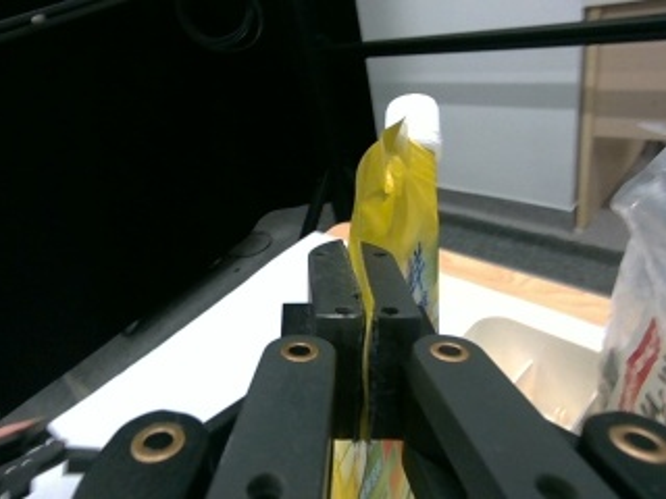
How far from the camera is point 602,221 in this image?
4.947 ft

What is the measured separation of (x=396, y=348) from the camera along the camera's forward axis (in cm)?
8.1

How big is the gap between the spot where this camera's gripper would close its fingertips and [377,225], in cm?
2.6

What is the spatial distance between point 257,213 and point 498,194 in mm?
882

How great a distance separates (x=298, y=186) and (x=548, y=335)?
1.52 m

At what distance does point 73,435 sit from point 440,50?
3.647 ft

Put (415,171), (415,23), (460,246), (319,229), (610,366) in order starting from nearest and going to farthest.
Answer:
(415,171) → (610,366) → (415,23) → (460,246) → (319,229)

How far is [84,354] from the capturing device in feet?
4.69

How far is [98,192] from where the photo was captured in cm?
129.6

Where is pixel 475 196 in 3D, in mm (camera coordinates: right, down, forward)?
(513, -192, 1671)

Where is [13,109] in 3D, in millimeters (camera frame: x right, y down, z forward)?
(-799, -351, 1076)

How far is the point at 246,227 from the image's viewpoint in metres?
1.74

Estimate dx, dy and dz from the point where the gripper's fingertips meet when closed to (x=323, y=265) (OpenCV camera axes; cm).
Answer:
(-0.4, -0.3, -0.9)

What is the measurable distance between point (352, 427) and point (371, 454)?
0.035 ft

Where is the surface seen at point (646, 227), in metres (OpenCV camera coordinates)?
(0.135, -0.009, 0.202)

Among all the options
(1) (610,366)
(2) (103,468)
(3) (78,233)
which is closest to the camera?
(2) (103,468)

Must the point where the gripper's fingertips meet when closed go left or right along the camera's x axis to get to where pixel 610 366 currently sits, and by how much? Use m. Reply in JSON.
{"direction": "right", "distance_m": 0.150}

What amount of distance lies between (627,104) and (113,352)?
5.702 ft

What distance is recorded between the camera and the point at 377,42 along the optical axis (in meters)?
1.27

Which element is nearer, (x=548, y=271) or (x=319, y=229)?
(x=548, y=271)

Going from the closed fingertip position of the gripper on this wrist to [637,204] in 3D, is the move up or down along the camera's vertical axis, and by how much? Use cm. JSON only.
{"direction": "up", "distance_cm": 2.6}

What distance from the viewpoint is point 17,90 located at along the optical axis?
1068 millimetres

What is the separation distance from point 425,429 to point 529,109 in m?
1.49

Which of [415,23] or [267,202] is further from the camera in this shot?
[267,202]

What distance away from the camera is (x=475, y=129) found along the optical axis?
152.6 centimetres

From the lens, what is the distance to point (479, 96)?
1.45 metres

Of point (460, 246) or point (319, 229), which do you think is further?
point (319, 229)
